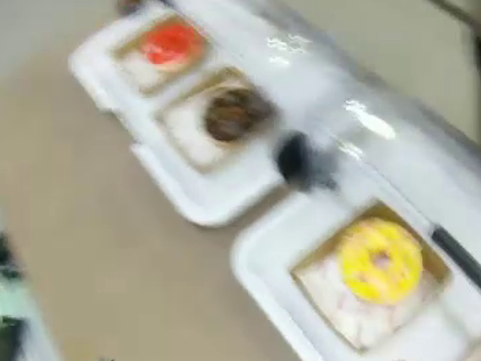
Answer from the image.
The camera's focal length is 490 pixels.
Give me the width of the yellow donut seen at (379, 254), please. I need it in inches. Answer in JSON.
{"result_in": 3.7}

Tell me the distance from the viewpoint to the chocolate donut seen at (236, 111). I need it in inches. Answer in JSON.
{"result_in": 26.6}

What's the straight distance from the chocolate donut seen at (236, 111) over to the yellow donut seen at (379, 254)? I need it in inches. Answer in JSON.
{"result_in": 11.2}

